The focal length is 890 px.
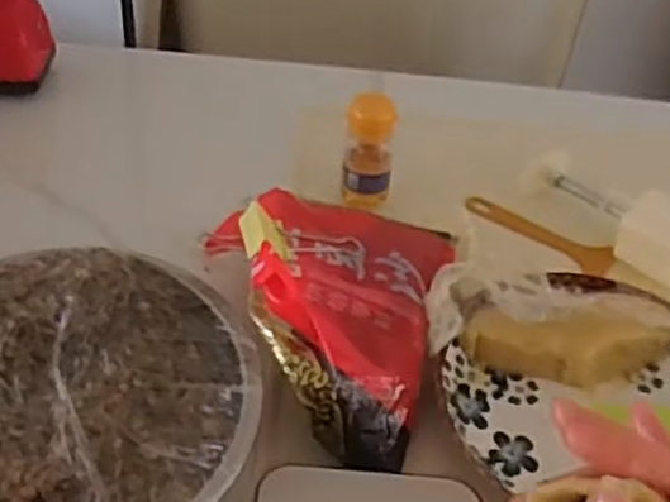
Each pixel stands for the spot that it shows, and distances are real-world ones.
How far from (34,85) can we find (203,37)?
0.262 metres

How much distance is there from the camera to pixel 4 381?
1.575ft

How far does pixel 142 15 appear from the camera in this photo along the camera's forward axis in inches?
35.21

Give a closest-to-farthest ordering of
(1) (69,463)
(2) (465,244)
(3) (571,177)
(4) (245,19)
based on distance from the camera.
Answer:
(1) (69,463), (2) (465,244), (3) (571,177), (4) (245,19)

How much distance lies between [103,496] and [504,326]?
10.33 inches

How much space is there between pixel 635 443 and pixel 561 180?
16.65 inches

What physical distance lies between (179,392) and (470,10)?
2.053ft

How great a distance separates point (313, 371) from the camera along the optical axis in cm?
48.7

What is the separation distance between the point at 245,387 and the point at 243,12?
23.45 inches

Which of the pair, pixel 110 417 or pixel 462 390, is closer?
pixel 110 417

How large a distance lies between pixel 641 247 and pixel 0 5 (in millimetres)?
522

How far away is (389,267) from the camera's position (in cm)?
55.3

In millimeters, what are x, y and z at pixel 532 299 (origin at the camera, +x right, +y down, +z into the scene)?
(125, 30, 565)

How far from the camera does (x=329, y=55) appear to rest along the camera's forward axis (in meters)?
1.000

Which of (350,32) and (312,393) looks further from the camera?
(350,32)

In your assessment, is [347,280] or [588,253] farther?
[588,253]

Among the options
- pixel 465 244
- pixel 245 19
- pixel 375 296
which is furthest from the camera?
pixel 245 19

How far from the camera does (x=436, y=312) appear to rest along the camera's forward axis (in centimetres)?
54.5

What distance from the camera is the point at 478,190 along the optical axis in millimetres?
705

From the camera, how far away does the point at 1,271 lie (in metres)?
0.496

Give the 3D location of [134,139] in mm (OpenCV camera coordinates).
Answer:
(-204, -114, 896)

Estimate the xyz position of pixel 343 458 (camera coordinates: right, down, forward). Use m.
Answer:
(0.005, 0.116, 0.497)

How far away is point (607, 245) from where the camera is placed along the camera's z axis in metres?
0.668
